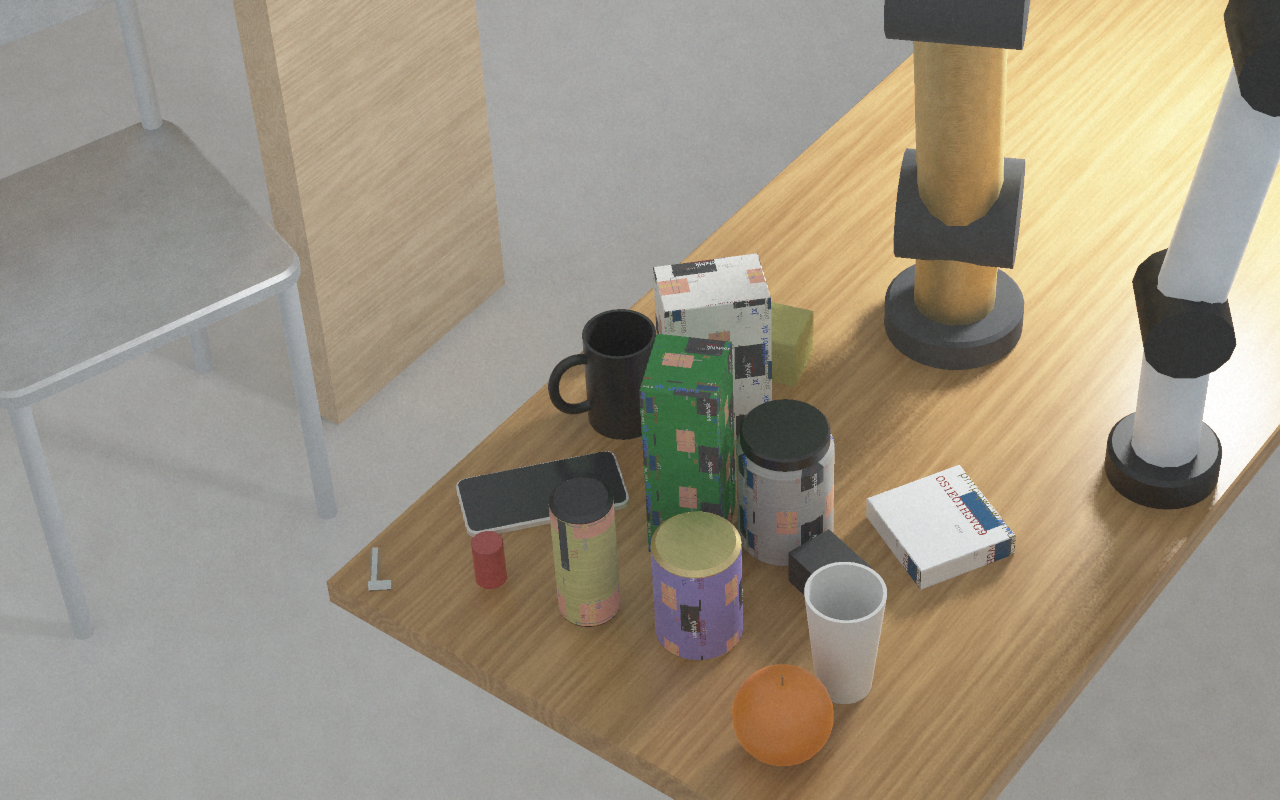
Input: For this image, determine the depth of the hex key at pixel (375, 573). (in cm) No need to be exact.
Output: 218
Input: Measure the straight-line distance from the can at pixel (697, 585) to the hex key at pixel (375, 573). (in cm) No need to be exact.
Output: 31
Input: Would you say the cylinder at pixel (489, 559) sits under 300 cm away from the camera?
Output: Yes.
